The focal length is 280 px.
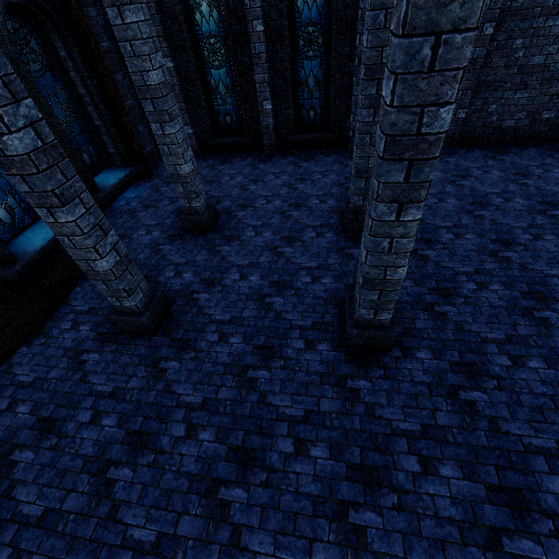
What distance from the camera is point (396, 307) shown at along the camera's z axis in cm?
495

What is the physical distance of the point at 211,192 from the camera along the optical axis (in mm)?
8664

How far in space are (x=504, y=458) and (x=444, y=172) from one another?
24.3 feet

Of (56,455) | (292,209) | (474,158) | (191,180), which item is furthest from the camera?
(474,158)

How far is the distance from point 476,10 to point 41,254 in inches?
321

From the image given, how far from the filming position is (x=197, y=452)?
12.0 ft

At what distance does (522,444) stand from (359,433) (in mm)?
1907

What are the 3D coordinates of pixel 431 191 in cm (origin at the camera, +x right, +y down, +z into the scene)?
(407, -234, 746)

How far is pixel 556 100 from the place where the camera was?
8.04 meters

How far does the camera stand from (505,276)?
5188 mm

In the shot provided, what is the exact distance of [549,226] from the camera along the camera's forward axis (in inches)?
237

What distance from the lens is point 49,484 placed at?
3.55 metres

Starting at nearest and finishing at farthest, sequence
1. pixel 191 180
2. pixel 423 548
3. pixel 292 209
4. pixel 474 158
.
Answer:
pixel 423 548 → pixel 191 180 → pixel 292 209 → pixel 474 158

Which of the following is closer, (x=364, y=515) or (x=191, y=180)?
(x=364, y=515)

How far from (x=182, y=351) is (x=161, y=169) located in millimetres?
8135

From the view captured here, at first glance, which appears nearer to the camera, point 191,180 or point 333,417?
point 333,417

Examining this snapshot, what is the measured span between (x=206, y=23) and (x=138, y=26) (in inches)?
209

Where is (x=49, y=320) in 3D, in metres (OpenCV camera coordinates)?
(-4.57, 0.81, 5.55)

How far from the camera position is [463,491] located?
3105 millimetres

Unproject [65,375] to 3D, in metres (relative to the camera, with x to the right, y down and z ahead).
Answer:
(-3.54, 1.59, 4.64)

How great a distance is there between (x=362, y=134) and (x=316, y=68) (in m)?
5.37

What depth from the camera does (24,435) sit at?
13.2ft
